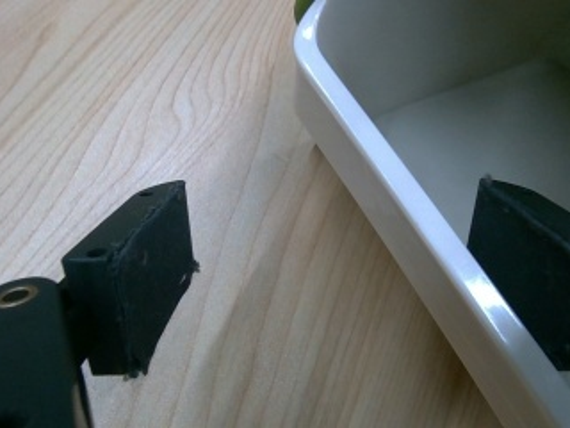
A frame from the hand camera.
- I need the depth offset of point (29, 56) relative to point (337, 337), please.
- about 4.2 centimetres
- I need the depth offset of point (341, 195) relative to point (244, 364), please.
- about 2.9 centimetres
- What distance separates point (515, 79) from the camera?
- about 17.7 centimetres
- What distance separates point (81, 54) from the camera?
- about 17.1 centimetres
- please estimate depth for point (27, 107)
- about 15.7 centimetres
